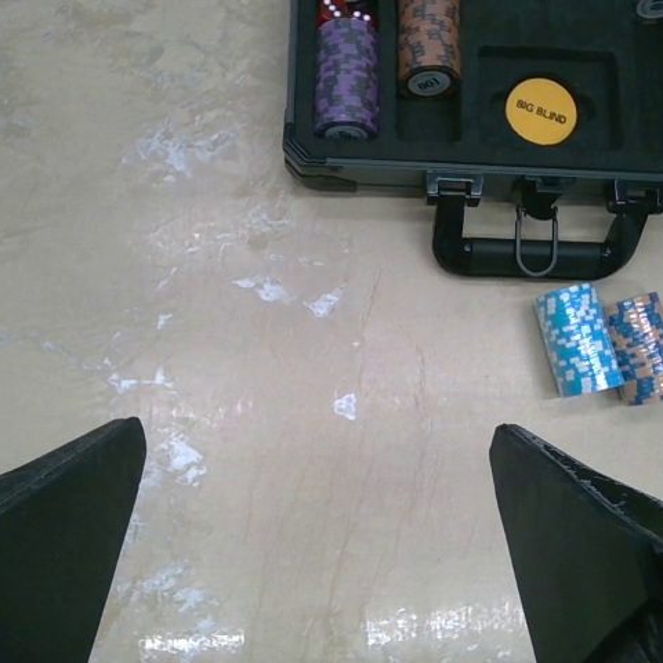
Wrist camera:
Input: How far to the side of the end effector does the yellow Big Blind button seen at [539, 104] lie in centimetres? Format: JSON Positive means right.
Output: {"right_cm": 14}
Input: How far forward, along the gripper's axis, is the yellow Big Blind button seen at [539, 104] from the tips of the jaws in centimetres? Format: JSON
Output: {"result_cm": 30}
